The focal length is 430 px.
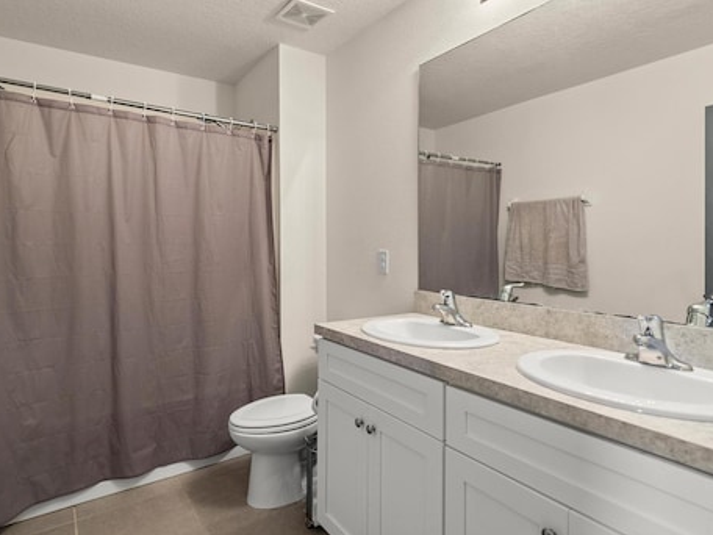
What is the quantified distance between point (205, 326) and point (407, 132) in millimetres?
1429

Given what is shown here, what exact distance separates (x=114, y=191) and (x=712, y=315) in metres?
2.32

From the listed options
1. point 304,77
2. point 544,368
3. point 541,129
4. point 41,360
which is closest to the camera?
point 544,368

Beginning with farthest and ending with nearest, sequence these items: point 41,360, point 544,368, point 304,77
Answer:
point 304,77
point 41,360
point 544,368

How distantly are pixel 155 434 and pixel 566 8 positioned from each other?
99.5 inches

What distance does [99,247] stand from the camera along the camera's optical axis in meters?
2.03

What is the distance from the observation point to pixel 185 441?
2.27 metres

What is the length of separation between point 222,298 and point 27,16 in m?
1.64

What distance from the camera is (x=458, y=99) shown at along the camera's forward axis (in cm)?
172

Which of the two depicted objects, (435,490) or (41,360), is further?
(41,360)

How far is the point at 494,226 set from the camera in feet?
5.43

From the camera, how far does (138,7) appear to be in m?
1.94

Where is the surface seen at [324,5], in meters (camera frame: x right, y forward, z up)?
(-0.15, 1.95, 1.23)

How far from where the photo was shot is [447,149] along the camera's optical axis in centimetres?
178

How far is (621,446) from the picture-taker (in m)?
0.80

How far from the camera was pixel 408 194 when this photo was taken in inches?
78.3

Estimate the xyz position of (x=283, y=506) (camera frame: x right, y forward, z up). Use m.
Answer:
(-0.33, 2.03, -1.09)

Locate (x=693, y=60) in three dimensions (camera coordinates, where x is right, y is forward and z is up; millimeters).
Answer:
(886, 1107, 547)

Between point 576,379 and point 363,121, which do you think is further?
point 363,121

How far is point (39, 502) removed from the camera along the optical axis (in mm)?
1949

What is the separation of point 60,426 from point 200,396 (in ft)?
2.01

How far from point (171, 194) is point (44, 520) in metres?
1.56

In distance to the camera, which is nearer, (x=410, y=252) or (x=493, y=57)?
(x=493, y=57)
